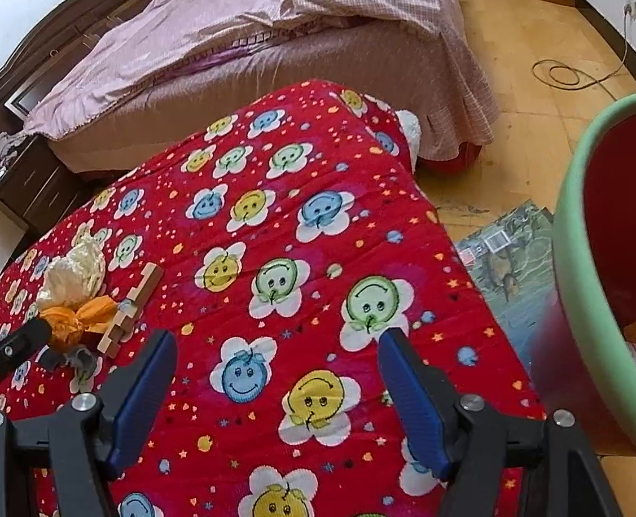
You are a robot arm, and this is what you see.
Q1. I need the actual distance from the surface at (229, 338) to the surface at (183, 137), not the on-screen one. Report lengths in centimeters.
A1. 102.4 cm

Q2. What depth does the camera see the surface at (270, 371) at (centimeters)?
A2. 16.4 cm

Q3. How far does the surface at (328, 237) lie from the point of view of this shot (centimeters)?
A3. 19.8 cm

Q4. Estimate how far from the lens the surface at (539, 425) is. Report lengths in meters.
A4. 0.072 m

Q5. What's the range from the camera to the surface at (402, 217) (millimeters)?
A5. 187 mm

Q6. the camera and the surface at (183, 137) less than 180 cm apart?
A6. yes

